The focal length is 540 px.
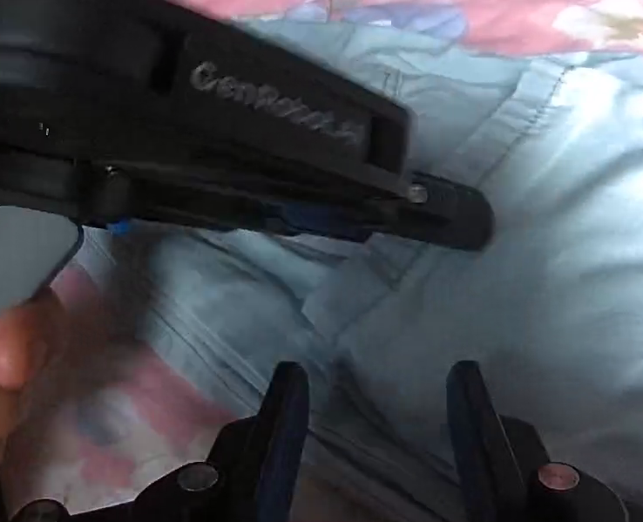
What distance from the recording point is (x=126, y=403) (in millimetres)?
161

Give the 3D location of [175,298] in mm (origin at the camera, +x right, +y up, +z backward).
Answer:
(-51, -13, -183)

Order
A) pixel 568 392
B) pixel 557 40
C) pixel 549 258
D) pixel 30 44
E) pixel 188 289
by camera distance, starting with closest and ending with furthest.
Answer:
pixel 30 44 → pixel 568 392 → pixel 549 258 → pixel 188 289 → pixel 557 40

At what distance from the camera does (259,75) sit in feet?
0.251

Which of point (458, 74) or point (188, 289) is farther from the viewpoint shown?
point (458, 74)

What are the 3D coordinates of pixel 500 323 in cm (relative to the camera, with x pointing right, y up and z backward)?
(4.9, -1.8, -14.2)

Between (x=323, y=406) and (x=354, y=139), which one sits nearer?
(x=354, y=139)

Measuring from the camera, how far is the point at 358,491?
123 mm

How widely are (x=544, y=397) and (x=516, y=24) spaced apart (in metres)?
0.245

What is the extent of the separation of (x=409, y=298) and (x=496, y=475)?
7.8cm

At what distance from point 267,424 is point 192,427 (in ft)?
0.208

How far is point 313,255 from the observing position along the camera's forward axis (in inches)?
6.72

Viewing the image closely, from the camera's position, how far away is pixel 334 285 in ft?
0.532

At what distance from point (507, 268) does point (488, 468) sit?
0.258ft

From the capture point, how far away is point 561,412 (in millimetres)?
124

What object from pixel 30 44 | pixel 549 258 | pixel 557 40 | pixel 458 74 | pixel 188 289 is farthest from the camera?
pixel 557 40

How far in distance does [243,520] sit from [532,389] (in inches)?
3.42

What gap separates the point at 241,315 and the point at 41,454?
0.084 meters

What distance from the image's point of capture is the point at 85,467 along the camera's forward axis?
0.146 meters

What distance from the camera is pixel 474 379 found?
4.17 inches

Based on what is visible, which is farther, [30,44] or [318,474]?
[318,474]

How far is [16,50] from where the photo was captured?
2.08 inches

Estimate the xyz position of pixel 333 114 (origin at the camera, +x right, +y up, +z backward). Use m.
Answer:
(0.002, 0.024, -0.087)
